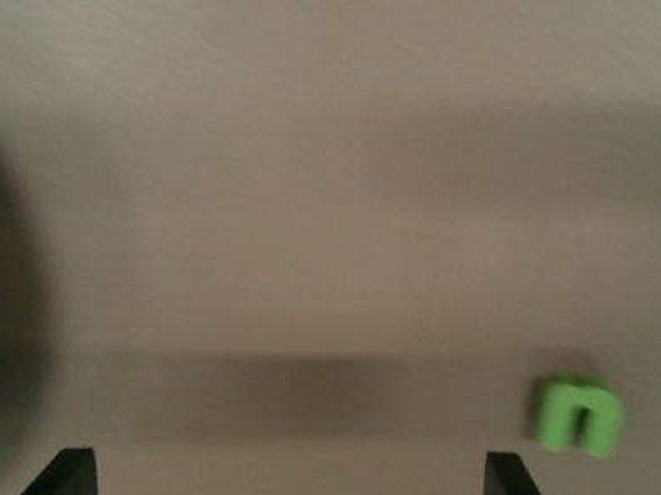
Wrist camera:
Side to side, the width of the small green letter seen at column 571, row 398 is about 0.025 metres.
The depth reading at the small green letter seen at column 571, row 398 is 0.210 metres.
